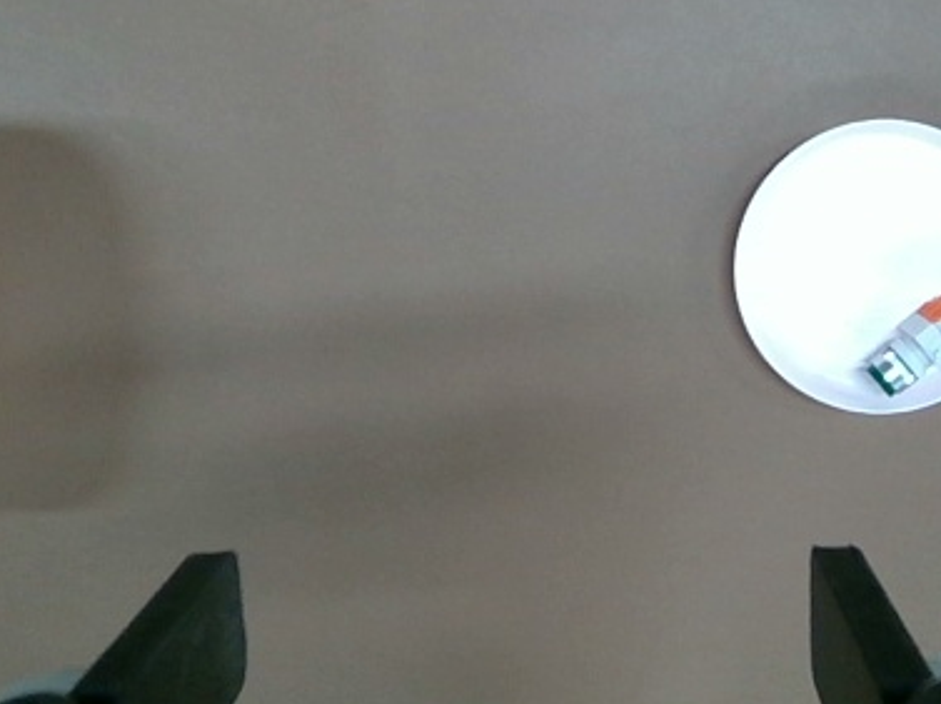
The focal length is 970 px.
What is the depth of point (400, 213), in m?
0.625
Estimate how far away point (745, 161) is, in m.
0.618
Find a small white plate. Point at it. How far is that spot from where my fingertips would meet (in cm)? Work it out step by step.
Where the fingertips would meet: pixel (526, 567), depth ≈ 16.4 cm
Small white plate: pixel (879, 218), depth ≈ 61.4 cm
Ahead = object depth - fingertip depth = 61.4 - 16.4 = 45.0 cm
Right of the fingertips ≈ 19.5 cm
Down from the fingertips ≈ -5.8 cm
Straight-line distance = sqrt(ahead^2 + right^2 + down^2) = sqrt(45.0^2 + 19.5^2 + (-5.8)^2) = 49.4 cm
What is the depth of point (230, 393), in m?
0.636
